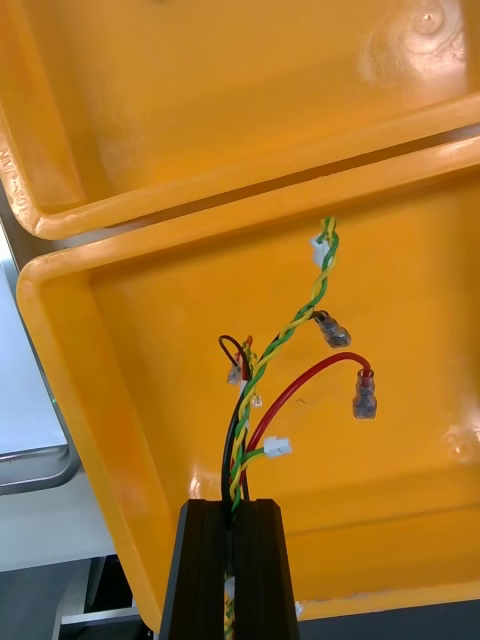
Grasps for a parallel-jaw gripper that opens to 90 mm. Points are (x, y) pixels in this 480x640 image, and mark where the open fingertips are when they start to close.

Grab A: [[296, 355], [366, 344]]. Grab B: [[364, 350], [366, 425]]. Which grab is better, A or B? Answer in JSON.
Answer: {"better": "B", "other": "misses"}

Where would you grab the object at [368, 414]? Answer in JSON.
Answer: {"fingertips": [[338, 387], [390, 386]]}

